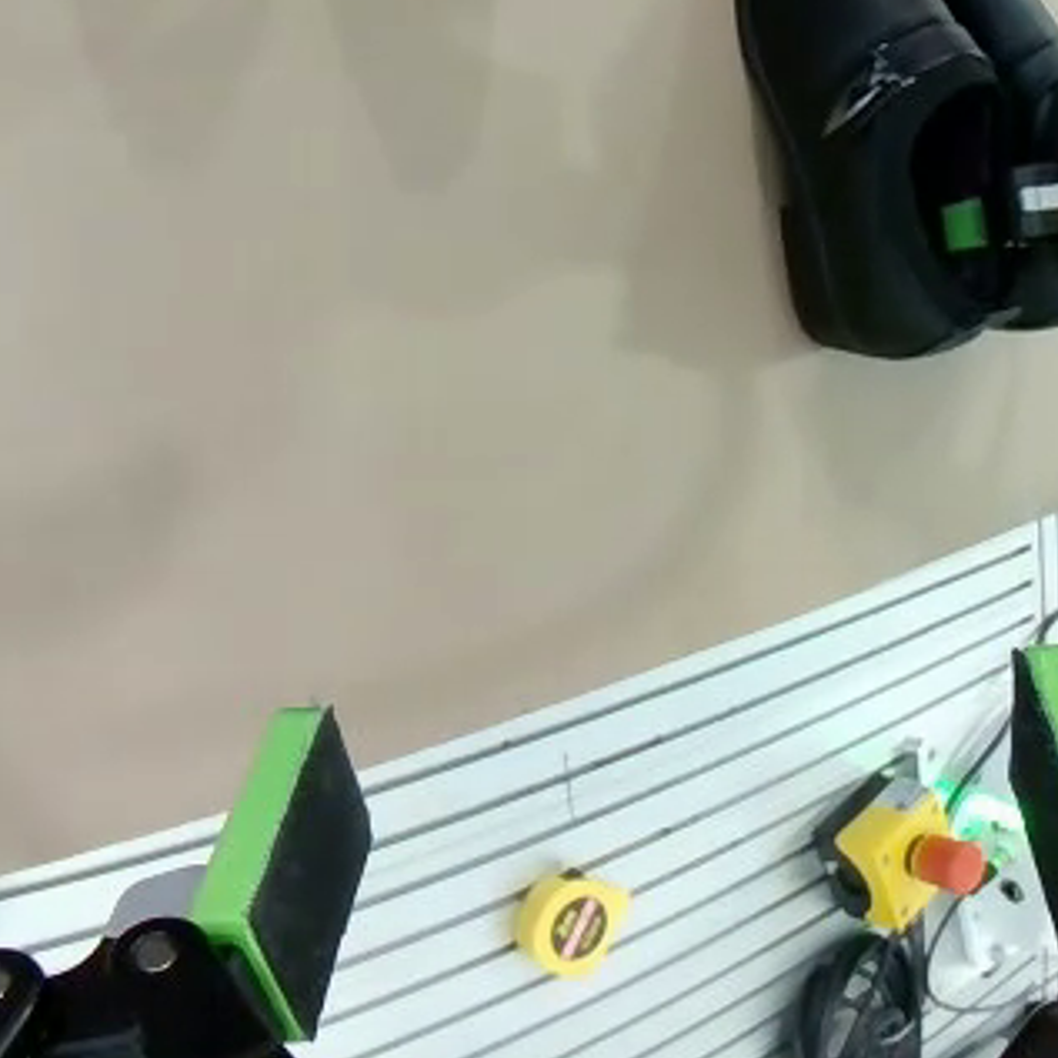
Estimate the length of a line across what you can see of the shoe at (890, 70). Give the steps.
Physical size ≈ 10.4 cm
Edge pixels: (758, 98), (978, 53)
Size in pixels = √((978 − 758)² + (98 − 53)²) = 225 px
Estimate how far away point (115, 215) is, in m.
0.37
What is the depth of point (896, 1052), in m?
0.81
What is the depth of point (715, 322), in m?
0.54
